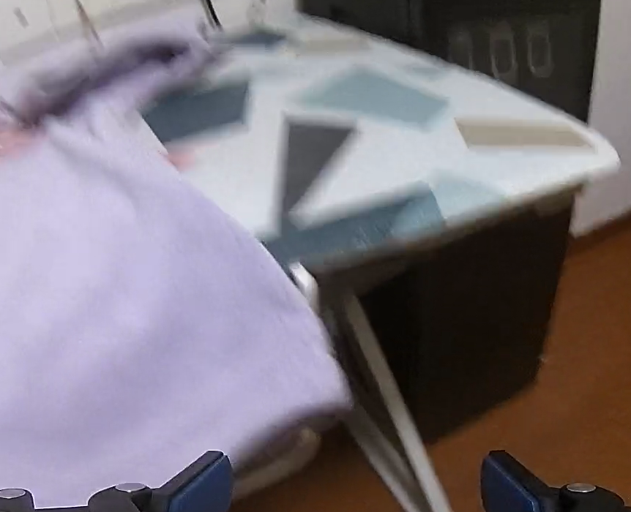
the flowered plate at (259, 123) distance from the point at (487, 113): no flowered plate visible
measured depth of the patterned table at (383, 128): 0.362 m
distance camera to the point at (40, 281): 0.242 m
